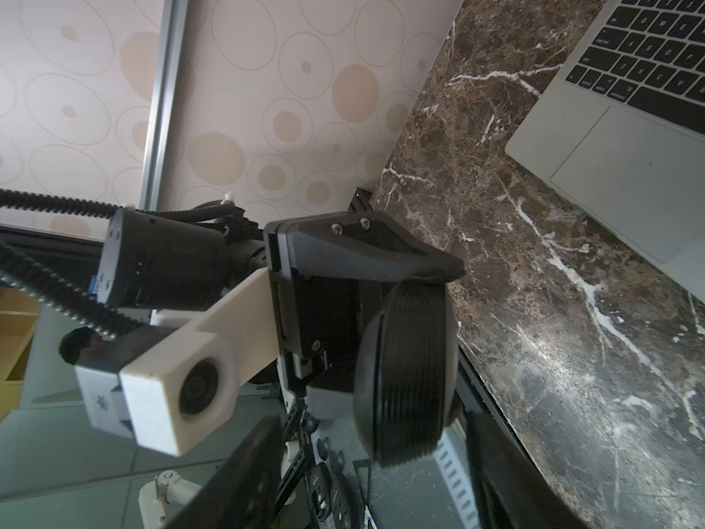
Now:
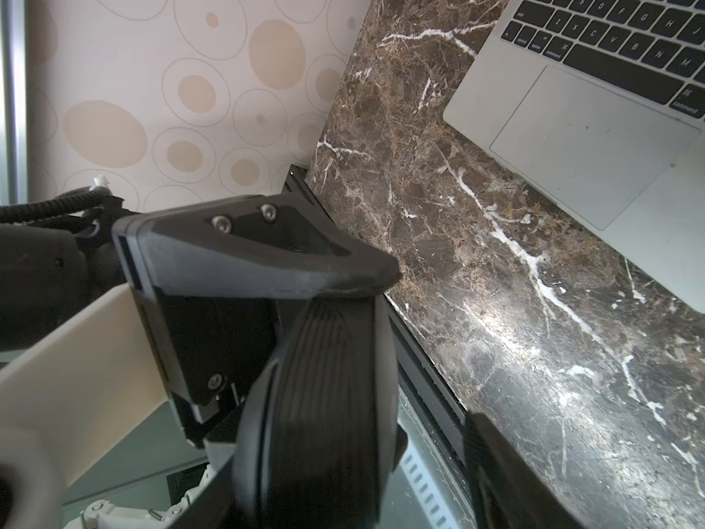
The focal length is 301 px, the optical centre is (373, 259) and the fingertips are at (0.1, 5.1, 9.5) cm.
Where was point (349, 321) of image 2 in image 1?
[428, 298]
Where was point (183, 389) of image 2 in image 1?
[297, 346]
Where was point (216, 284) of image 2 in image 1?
[334, 270]
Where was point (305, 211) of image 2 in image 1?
[390, 225]
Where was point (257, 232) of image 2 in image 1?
[357, 239]
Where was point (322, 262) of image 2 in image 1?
[408, 257]
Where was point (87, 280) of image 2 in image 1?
[228, 266]
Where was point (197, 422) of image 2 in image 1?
[297, 377]
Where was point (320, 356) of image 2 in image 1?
[410, 315]
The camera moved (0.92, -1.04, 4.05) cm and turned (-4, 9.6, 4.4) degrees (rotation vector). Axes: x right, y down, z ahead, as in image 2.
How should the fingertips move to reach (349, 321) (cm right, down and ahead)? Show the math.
Same point in image 1: (428, 298)
Lens distortion: small
With the camera's turn undone = (428, 298) rotated by (4, -9.6, -4.4) degrees = (379, 274)
Disparity in y = 274 - 321 = -47 px
Pixels from centre = 274 - 259 = 15 px
Depth = (focal length * move down - pixels from centre * move ahead) / disparity = (301 * (-1.04) - 15 * 4.05) / (-47) = (-313.04 - 60.75) / (-47) = -373.79 / (-47) = 8.0 cm
Right of the camera = (x - centre x) * depth / focal length = (349 - 373) * 8.0 / 301 = -0.6 cm
Down from the camera = (y - centre y) * depth / focal length = (321 - 259) * 8.0 / 301 = 1.6 cm
Offset = (right, down, depth) - fingertips = (-0.6, 1.6, 8.0) - (0.1, 5.1, 9.5) = (-0.7, -3.5, -1.5) cm
Between the fingers? no
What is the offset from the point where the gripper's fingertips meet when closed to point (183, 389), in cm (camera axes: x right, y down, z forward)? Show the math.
Same point in image 1: (297, 346)
Lens distortion: small
With the camera's turn undone = (297, 346) rotated by (4, -9.6, -4.4) degrees = (249, 336)
Disparity in x = 249 - 183 = 66 px
Pixels from centre = 249 - 373 = -124 px
Depth = (focal length * move right - pixels from centre * move ahead) / disparity = (301 * 0.92 - (-124) * 4.05) / 66 = (276.92 - (-502.2)) / 66 = 779.12 / 66 = 11.8 cm
Right of the camera: about -7.5 cm
Down from the camera: about 4.8 cm
Offset = (right, down, depth) - fingertips = (-7.5, 4.8, 11.8) - (0.1, 5.1, 9.5) = (-7.6, -0.3, 2.3) cm
Between the fingers? no
